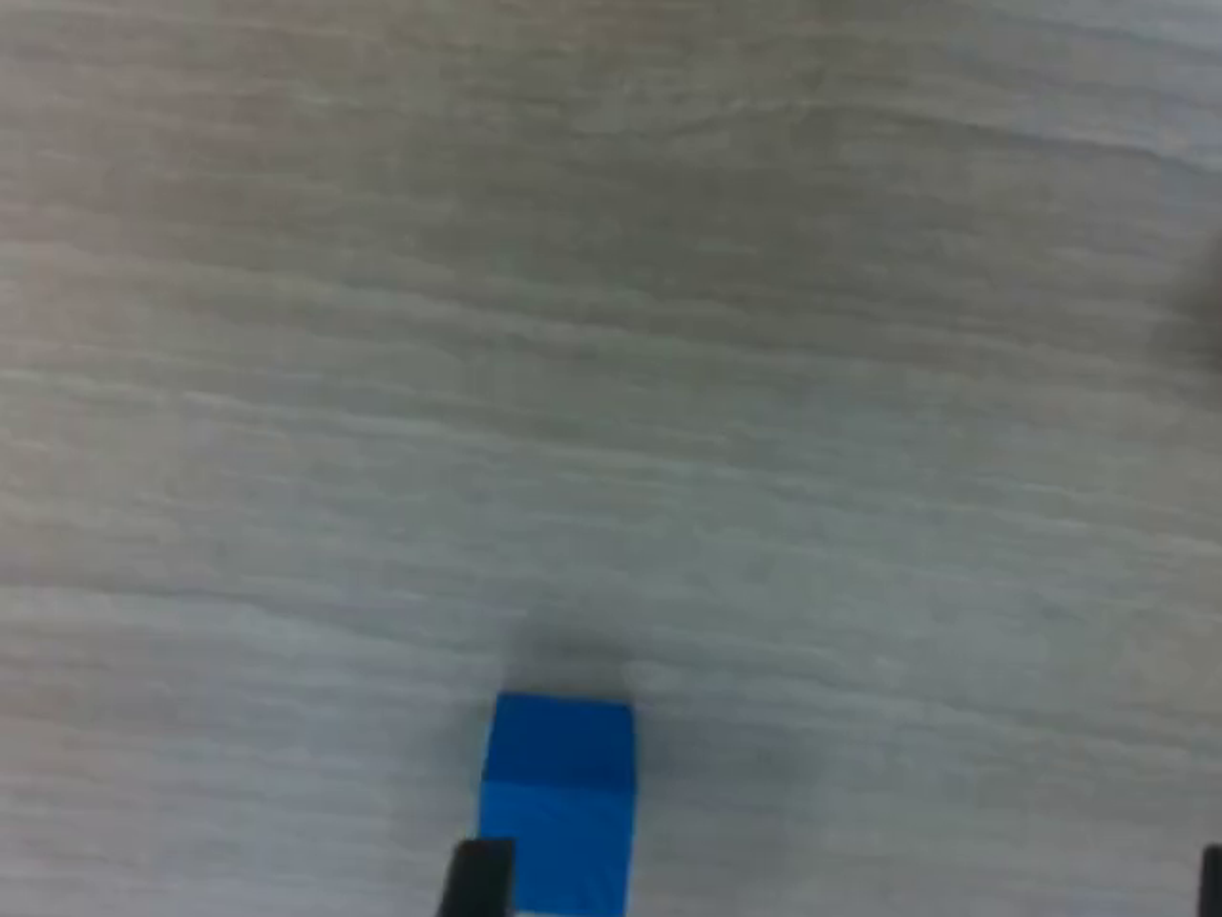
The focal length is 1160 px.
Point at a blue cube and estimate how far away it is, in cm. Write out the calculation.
Location: (558, 791)
Opposite edges: (482, 799), (632, 812)
Size in the image = √((632 − 482)² + (812 − 799)²) = 151 px
Actual size ≈ 2.4 cm
Distance = focal length × actual size ÷ size in the image = 1160 × 2.4 ÷ 151 = 18.4 cm
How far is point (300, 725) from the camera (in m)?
0.213
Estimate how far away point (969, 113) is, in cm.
17.4
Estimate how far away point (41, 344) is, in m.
0.190
